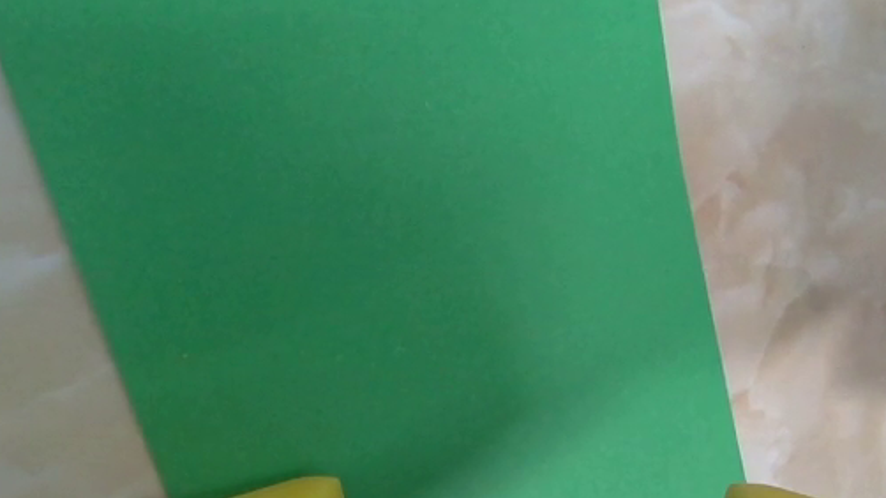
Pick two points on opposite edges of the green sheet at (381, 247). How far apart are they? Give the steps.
Actual size ≈ 9.4 cm
Edges: (91, 297), (683, 197)
Size in pixels = √((683 − 91)² + (297 − 197)²) = 600 px
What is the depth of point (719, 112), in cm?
13.3
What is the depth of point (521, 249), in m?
0.110
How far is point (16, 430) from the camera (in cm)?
7.5
